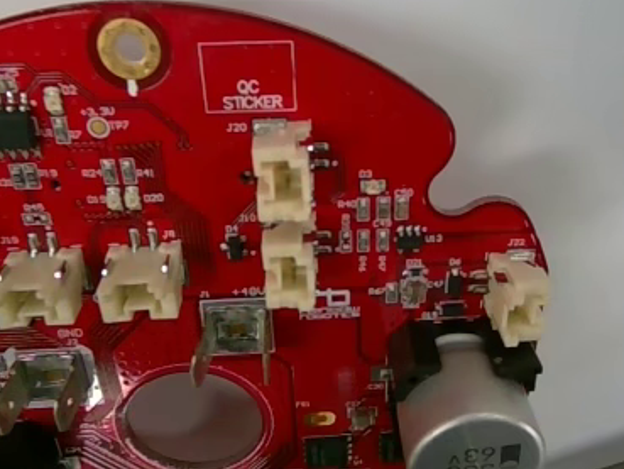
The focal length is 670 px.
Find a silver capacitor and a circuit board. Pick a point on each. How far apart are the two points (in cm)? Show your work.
Silver capacitor: pixel (464, 434), depth ≈ 7.9 cm
Circuit board: pixel (163, 190), depth ≈ 7.5 cm
Difference across the image ≈ 4.5 cm
Depth difference = 7.9 - 7.5 = 0.4 cm
Distance = √(difference across the image² + depth difference²) = √(4.5² + 0.4²) = 4.5 cm
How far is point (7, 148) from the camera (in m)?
0.072
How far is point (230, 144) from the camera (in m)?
0.074
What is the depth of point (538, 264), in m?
0.087
